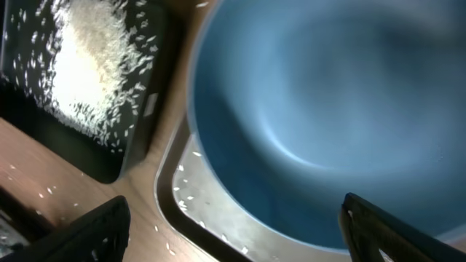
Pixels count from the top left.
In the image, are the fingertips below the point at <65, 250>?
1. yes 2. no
2.
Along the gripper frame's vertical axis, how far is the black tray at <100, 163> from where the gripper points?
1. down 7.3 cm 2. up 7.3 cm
1.
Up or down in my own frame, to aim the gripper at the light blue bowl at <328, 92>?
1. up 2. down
1.
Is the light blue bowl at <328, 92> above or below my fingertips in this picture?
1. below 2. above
2.
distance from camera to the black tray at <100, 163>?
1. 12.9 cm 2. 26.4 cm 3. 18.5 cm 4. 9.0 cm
2.
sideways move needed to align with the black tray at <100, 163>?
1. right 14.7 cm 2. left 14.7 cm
2.
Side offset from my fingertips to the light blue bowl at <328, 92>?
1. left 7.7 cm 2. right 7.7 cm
2.
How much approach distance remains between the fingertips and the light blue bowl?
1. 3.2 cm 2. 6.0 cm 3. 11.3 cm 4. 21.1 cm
3.
